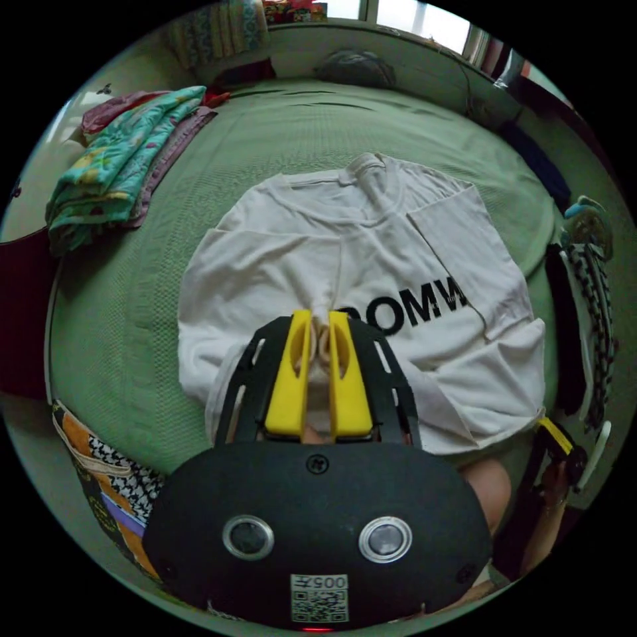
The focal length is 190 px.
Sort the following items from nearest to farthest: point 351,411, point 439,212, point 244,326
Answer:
point 351,411 → point 244,326 → point 439,212

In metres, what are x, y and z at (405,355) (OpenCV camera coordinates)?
(0.091, 0.035, 0.190)

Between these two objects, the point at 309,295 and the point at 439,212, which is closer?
the point at 309,295

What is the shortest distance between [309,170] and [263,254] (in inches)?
6.49

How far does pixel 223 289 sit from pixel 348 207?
0.590 ft

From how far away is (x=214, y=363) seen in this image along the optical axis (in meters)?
0.152

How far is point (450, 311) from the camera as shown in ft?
0.650

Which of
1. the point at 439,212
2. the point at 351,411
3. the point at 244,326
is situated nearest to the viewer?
the point at 351,411

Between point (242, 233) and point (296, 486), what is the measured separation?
0.229m

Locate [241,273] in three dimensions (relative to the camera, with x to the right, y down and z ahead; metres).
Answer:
(-0.087, -0.055, 0.188)

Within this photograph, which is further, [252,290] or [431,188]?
[431,188]

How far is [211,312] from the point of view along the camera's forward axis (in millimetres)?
185

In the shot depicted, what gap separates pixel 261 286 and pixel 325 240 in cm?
8.7

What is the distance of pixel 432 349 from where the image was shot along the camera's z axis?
0.629ft

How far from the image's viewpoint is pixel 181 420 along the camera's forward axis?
0.571 feet

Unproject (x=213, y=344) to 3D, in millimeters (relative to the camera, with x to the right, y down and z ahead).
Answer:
(-107, 20, 165)

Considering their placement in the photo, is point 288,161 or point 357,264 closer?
point 357,264

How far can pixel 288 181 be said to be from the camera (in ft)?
0.703

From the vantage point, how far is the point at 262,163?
23.8 centimetres

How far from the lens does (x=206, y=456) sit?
1.76 inches

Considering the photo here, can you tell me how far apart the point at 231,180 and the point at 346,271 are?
251mm

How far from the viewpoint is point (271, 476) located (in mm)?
43

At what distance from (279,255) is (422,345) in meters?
0.188
